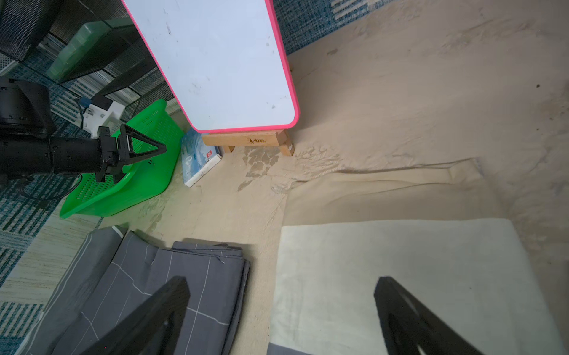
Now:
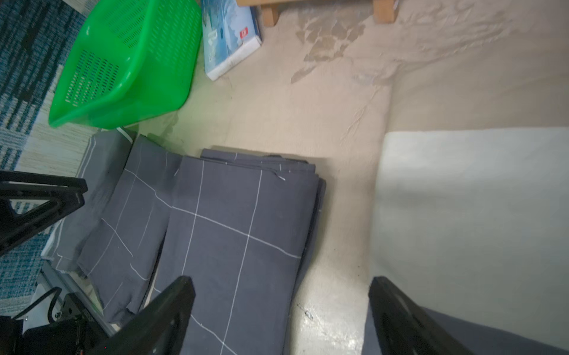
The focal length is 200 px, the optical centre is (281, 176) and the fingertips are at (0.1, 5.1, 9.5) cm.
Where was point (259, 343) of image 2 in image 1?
out of view
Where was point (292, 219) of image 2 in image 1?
[225, 293]
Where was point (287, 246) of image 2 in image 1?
[219, 316]
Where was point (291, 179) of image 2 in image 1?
[227, 262]
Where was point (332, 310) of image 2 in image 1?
out of view
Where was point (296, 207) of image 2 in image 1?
[228, 283]
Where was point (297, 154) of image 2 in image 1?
[237, 242]
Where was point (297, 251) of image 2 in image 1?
[226, 319]
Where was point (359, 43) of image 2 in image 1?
[275, 167]
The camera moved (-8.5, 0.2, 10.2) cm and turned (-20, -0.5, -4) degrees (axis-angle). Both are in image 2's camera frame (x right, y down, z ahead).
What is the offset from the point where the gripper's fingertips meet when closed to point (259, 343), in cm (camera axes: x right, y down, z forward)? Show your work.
Same point in image 1: out of view, so can't triangulate
Depth ≈ 18.7 cm
Right of the camera ≈ -2.0 cm
Down from the camera ≈ 14.7 cm
From the fingertips = (right, down, depth) - fingertips = (-2.0, 14.7, 18.7) - (0.1, 5.1, 9.5) = (-2.1, 9.6, 9.2) cm
If I closed now, would that point be between the fingertips? no
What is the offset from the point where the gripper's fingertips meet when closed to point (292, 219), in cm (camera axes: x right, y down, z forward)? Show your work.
Same point in image 1: (225, 293)
Lens distortion: small
With the camera's turn undone = (225, 293) rotated by (20, 0.5, 4) degrees = (229, 209)
Disparity in x = 229 - 292 = -63 px
Pixels from centre = 229 - 281 = -52 px
Depth = (focal length × move right - pixels from centre × move ahead) / disparity = (200 × (-8.5) - (-52) × 10.2) / (-63) = (-1700 - (-530.4)) / (-63) = -1169.6 / (-63) = 18.6 cm
Right of the camera ≈ 1.1 cm
Down from the camera ≈ 3.7 cm
From the fingertips = (right, down, depth) - fingertips = (1.1, 3.7, 18.6) - (0.1, 5.1, 9.5) = (1.0, -1.4, 9.1) cm
If I closed now, would that point be between the fingertips? no
